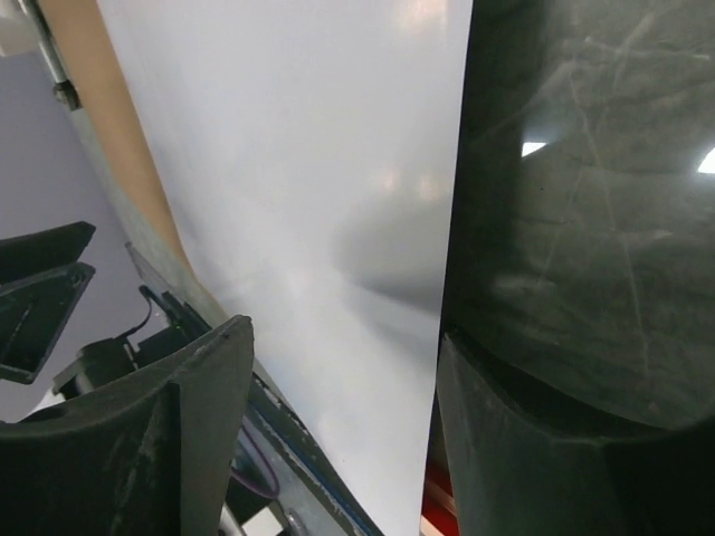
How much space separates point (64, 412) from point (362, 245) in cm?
10.6

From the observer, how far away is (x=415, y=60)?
111mm

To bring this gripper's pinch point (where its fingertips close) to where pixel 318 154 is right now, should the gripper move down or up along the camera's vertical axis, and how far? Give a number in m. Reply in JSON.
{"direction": "up", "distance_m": 0.056}

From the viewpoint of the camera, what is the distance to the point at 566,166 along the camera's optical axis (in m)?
0.097

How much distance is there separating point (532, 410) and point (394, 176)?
0.078 meters

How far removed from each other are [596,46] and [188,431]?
0.327 feet

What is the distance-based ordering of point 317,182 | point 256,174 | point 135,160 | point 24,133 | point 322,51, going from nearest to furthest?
point 322,51 → point 317,182 → point 256,174 → point 135,160 → point 24,133

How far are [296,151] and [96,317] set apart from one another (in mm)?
777

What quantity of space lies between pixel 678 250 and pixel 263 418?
18.44 inches

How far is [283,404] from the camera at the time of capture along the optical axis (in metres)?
0.418

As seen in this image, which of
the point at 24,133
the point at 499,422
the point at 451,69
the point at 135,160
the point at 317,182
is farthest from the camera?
the point at 24,133

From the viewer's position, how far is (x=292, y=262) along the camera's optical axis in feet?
0.749

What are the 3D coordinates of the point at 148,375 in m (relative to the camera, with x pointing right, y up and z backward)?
(-0.042, -0.022, -0.097)

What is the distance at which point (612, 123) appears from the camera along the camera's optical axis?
0.086 m

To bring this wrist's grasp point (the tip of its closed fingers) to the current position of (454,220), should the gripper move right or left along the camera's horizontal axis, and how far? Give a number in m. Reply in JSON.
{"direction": "right", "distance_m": 0.031}

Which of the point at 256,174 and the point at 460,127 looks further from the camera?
the point at 256,174

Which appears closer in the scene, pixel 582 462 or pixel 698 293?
pixel 582 462

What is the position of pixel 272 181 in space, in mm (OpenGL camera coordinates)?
(-36, 36, -204)

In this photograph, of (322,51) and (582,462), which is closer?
(582,462)

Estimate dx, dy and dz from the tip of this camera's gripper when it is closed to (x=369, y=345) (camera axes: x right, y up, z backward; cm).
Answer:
(0.9, -1.3, -4.7)

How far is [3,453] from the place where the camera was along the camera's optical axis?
0.045 meters

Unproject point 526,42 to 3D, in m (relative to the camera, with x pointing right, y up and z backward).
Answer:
(0.032, 0.043, -0.092)

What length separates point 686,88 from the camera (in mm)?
74

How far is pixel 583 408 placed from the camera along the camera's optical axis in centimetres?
7.9

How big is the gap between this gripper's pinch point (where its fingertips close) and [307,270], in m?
0.071

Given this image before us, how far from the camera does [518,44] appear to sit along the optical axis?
9.3 centimetres

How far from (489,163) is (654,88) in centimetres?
3.9
